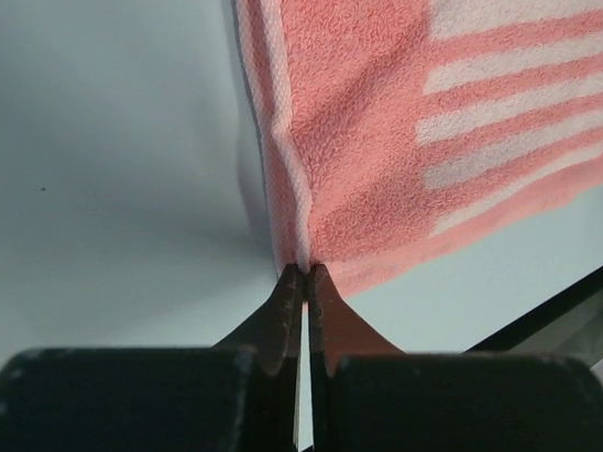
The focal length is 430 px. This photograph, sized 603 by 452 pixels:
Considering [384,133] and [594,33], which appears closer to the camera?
[384,133]

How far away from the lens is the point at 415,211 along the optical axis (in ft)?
0.584

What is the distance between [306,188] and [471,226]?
0.103 metres

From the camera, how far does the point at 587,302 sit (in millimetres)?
334

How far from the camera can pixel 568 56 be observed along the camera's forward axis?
179mm

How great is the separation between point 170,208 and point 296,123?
46 millimetres

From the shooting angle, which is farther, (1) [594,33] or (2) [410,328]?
(2) [410,328]

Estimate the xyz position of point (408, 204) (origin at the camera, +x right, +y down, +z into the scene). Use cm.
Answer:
(4.3, -0.9, 17.4)

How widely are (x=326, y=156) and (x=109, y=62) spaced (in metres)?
0.068

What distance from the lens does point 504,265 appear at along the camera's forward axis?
0.813 ft

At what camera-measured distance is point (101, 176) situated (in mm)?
117

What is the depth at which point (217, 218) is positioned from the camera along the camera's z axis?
0.460 ft

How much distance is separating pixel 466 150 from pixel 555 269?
16.1 centimetres

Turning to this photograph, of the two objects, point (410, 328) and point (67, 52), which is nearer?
point (67, 52)

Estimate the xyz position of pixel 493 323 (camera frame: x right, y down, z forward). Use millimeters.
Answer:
(124, 63, 277)

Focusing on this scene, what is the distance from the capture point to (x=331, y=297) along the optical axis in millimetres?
111

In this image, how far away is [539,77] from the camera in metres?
0.177

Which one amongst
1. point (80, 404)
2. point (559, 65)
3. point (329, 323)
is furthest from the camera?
point (559, 65)

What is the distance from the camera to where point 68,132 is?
108mm

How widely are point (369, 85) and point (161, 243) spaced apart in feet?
0.272

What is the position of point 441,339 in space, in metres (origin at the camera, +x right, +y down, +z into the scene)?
(0.082, 0.066, 0.253)

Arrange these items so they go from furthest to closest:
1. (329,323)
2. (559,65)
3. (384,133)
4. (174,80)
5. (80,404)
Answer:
1. (559,65)
2. (384,133)
3. (174,80)
4. (329,323)
5. (80,404)

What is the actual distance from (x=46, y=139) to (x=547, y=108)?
0.194m
